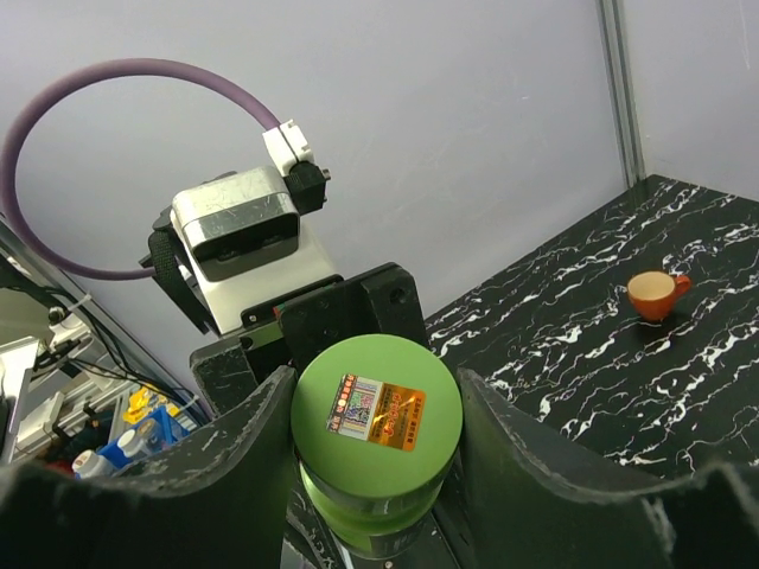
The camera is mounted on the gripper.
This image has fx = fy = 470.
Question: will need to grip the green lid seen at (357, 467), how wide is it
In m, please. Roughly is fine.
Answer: 0.05

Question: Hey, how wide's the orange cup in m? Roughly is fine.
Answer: 0.07

